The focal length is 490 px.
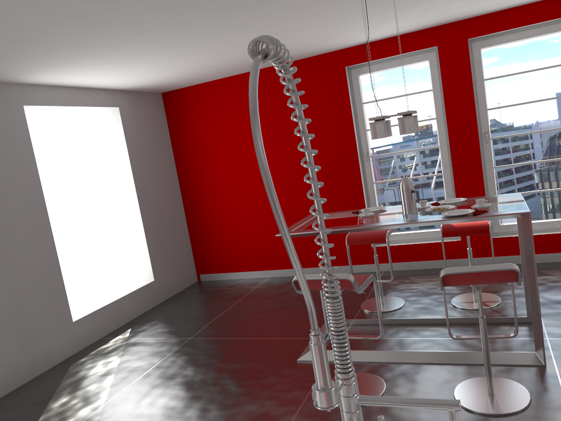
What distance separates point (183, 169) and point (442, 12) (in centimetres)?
370

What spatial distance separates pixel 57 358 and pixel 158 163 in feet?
8.77

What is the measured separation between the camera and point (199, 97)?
6257 mm

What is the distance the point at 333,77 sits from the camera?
556cm

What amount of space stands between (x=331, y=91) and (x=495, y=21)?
5.93 feet

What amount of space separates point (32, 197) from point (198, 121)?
2451 mm

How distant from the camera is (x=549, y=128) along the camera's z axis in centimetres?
496

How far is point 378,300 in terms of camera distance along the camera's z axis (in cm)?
317

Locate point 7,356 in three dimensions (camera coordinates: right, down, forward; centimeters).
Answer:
(-229, 123, 408)

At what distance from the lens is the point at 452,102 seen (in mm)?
5144

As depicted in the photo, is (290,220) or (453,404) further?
(290,220)

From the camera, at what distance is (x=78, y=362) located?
176 inches

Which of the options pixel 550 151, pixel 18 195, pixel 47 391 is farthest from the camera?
pixel 550 151

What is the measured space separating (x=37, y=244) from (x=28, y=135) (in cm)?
101

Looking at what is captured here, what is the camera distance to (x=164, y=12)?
3114 millimetres

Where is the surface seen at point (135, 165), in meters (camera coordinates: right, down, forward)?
(-1.74, -0.54, 5.83)

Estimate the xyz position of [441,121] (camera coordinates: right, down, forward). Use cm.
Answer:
(176, -97, 532)

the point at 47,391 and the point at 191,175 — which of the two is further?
the point at 191,175

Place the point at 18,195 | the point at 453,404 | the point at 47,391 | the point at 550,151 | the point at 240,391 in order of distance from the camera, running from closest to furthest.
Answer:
the point at 453,404 < the point at 240,391 < the point at 47,391 < the point at 18,195 < the point at 550,151

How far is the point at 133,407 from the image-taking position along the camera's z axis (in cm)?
344

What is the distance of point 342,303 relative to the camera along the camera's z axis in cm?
91

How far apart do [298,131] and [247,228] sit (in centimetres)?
144

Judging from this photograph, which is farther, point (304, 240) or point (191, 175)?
point (191, 175)
